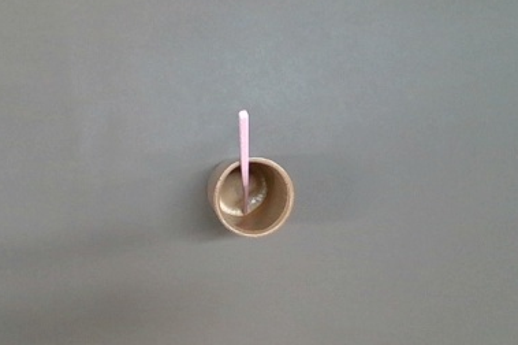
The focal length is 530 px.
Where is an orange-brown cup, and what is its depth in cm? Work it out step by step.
Location: (269, 203)
Opposite edges: (208, 197), (293, 197)
Apparent size = 293 - 208 = 85 px
Actual size ≈ 9.1 cm
Distance = focal length * actual size / apparent size = 530 * 9.1 / 85 = 56.7 cm
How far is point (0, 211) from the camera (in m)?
0.662
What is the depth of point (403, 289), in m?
0.677
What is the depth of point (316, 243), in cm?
66.9
